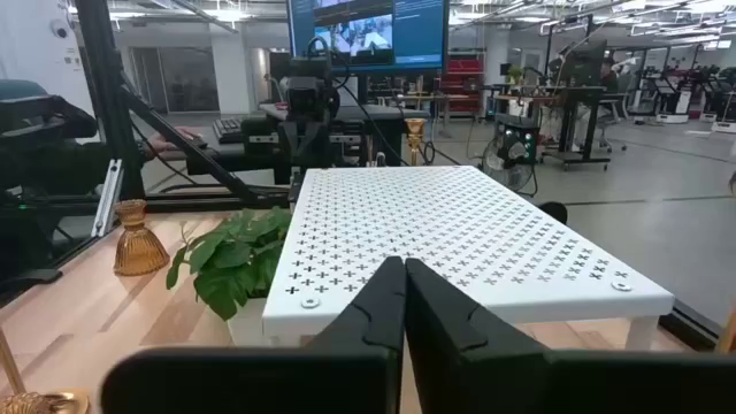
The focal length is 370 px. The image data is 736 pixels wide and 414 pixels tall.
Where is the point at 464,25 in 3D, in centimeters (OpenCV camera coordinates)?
(111.9, -214.8, 432.6)

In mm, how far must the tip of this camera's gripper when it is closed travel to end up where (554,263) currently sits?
163

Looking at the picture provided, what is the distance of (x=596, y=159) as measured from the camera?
4.901m

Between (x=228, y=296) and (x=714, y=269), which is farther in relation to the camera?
(x=714, y=269)

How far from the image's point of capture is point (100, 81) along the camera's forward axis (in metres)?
0.632

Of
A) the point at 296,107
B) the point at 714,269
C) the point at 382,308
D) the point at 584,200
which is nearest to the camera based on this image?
the point at 382,308

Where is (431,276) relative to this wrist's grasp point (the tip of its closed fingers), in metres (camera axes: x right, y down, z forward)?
(0.005, -0.003, -0.020)

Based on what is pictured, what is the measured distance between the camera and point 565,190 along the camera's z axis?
12.882 feet

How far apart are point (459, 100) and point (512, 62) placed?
74.9cm

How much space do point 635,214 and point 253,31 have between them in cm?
404.9

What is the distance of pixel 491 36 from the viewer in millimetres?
4392

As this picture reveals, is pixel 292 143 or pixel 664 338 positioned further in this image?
pixel 292 143

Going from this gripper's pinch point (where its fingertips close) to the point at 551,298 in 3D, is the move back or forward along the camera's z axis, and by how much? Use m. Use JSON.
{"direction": "forward", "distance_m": 0.088}

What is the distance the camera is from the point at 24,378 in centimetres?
32.2

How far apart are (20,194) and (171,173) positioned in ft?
0.893

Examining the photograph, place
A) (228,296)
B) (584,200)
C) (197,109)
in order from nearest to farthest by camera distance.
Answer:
(228,296) < (584,200) < (197,109)

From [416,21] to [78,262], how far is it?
939 mm

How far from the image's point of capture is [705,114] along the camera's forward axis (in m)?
4.822

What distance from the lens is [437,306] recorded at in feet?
0.239

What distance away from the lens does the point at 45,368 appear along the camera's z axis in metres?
0.334

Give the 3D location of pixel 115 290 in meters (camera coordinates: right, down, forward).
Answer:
(-0.313, 0.099, 0.459)

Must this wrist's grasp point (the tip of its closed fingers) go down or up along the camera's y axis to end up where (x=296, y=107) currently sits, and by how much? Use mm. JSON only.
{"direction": "up", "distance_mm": 170}

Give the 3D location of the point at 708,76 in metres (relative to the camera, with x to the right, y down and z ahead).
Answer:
(4.255, -1.672, 4.627)

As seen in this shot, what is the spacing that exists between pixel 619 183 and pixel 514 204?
4.613 meters

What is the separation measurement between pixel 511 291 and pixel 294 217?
0.585 ft

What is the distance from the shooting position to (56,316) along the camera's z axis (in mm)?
407

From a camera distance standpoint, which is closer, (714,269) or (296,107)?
(296,107)
